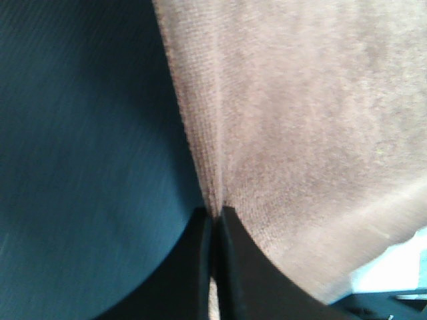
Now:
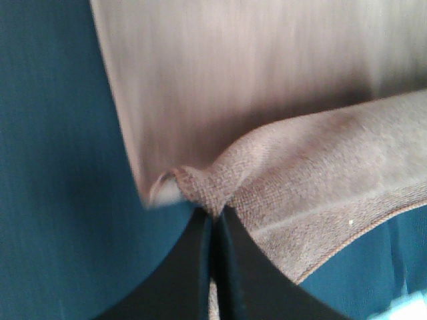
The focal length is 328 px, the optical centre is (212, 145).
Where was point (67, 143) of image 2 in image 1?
out of view
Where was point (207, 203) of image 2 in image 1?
moved
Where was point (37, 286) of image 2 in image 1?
out of view
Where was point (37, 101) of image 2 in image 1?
out of view
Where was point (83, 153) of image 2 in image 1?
out of view
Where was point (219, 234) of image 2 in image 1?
on the gripper
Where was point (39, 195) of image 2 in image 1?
out of view
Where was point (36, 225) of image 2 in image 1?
out of view
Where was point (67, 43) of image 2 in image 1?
out of view
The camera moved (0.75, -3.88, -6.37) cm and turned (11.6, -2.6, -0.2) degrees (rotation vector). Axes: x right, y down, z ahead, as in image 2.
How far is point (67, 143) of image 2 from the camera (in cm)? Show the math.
In image 1: out of view, so can't triangulate
Depth by eye ≈ 19.0 cm
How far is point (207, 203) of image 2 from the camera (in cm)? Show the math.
In image 1: it moved, so can't triangulate
Depth by eye ≈ 12.0 cm
